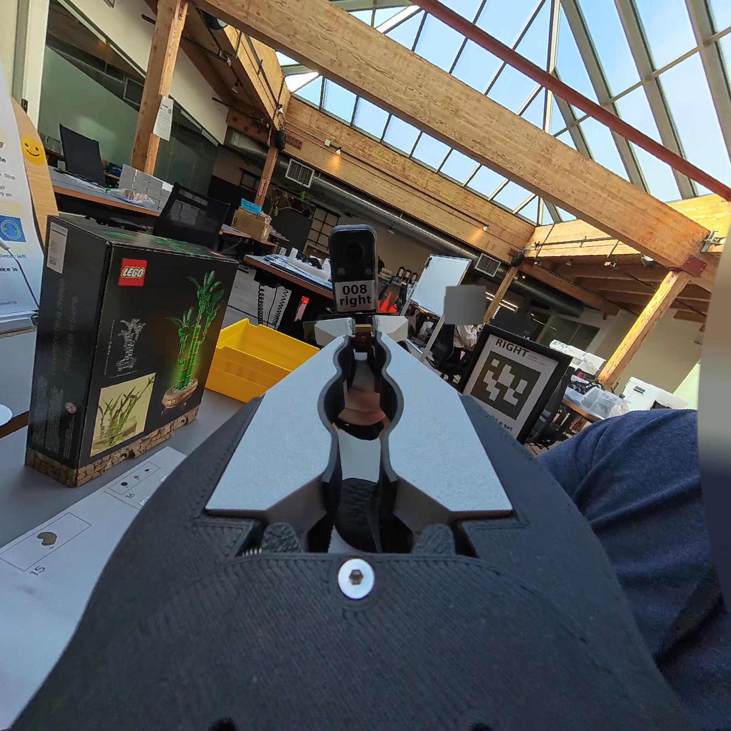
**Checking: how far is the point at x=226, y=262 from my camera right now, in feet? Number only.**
1.3

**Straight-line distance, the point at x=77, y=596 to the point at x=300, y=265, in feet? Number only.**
6.3

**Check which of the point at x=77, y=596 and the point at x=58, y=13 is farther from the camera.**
point at x=58, y=13

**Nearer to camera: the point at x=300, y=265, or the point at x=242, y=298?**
point at x=300, y=265

